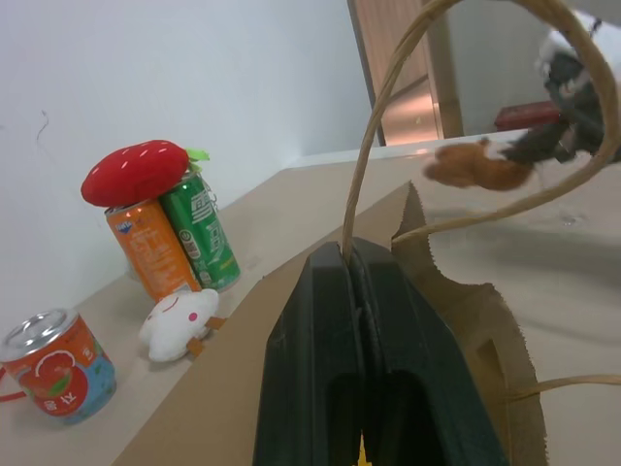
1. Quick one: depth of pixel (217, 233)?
0.468 m
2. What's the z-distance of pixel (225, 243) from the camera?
0.479 m
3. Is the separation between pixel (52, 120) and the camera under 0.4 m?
no
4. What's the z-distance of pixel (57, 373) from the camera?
0.324 m
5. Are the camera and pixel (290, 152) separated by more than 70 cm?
yes
